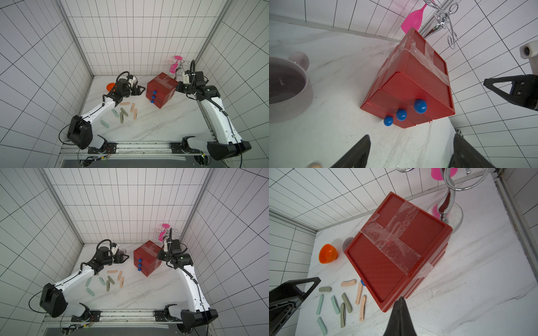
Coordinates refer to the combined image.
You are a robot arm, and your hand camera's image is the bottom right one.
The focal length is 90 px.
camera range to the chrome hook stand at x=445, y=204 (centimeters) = 31.8
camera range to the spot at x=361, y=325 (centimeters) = 42.2
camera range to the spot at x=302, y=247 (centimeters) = 67.9
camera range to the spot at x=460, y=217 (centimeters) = 37.9
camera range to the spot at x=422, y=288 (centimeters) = 37.5
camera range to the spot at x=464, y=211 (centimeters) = 39.5
